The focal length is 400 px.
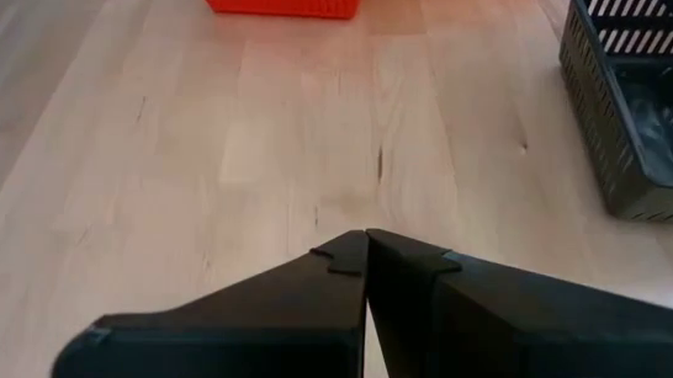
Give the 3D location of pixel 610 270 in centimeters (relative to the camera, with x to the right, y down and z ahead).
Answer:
(13.8, 4.1, 20.5)

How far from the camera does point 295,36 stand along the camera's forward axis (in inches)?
12.34

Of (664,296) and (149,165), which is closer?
(664,296)

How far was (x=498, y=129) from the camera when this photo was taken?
25.8 cm

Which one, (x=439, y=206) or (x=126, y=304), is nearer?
(x=126, y=304)

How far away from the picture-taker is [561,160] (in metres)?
0.243

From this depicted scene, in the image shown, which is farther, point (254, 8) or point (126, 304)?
point (254, 8)

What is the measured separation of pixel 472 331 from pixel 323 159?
0.651ft

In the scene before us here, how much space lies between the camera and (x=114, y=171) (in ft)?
0.790

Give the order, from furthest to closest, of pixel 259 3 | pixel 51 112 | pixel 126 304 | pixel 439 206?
pixel 259 3 → pixel 51 112 → pixel 439 206 → pixel 126 304

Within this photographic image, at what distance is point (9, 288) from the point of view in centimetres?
19.9

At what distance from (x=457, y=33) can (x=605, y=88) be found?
128 mm

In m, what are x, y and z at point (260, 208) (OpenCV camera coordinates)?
(-0.043, 0.011, 0.226)

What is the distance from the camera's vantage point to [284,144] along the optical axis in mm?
252

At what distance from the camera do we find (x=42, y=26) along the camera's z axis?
328 mm

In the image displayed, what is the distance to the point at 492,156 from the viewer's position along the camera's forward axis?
246 millimetres

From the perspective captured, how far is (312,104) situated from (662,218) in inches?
8.28

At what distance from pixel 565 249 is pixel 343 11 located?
23.1cm

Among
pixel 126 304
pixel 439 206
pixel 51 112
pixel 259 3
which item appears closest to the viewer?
pixel 126 304

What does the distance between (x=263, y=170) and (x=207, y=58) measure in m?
0.120

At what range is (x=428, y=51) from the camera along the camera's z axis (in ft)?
0.989

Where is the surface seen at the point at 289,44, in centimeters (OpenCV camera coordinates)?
(-3.7, -11.2, 30.8)

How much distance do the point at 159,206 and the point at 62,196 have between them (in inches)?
2.44
